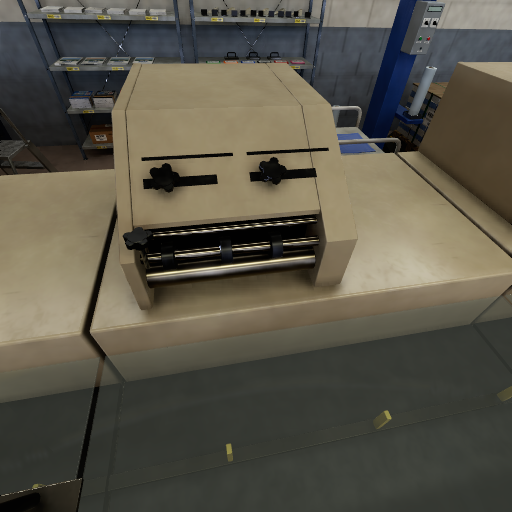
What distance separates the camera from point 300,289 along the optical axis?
714 mm

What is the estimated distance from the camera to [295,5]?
3.136 metres

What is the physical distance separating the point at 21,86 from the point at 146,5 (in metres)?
1.669

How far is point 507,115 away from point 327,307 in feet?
2.827

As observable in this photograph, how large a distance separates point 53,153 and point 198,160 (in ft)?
12.924

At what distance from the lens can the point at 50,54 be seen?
119.91 inches

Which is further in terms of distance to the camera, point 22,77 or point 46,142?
point 46,142

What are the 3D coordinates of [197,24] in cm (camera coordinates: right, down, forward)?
(-63.5, -251.4, 309.6)

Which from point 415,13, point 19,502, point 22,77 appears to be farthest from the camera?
point 22,77

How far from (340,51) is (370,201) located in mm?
3512

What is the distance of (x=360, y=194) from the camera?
3.366ft

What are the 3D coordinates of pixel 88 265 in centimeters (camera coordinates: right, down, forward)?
(-43.8, 2.5, 74.5)

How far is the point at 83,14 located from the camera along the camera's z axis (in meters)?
2.569

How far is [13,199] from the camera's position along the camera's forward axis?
3.065 feet

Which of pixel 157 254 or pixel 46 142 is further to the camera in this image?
pixel 46 142

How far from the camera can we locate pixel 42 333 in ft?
1.992

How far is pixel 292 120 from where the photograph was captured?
65.5 cm

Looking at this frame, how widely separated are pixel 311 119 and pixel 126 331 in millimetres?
640

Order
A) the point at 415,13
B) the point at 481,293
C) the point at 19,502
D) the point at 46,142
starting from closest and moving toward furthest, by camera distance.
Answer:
1. the point at 19,502
2. the point at 481,293
3. the point at 415,13
4. the point at 46,142

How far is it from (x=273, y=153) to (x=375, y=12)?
3978 mm

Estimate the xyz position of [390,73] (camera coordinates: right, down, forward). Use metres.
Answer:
(1.357, -1.841, 2.875)

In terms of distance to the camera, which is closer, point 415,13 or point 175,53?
point 415,13

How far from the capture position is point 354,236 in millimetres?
619
